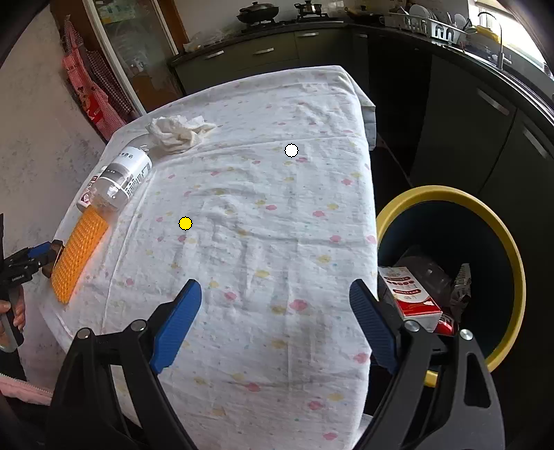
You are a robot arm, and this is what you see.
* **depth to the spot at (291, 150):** 223 mm.
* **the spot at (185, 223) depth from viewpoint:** 198 mm.
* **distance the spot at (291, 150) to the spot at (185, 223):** 135 mm.
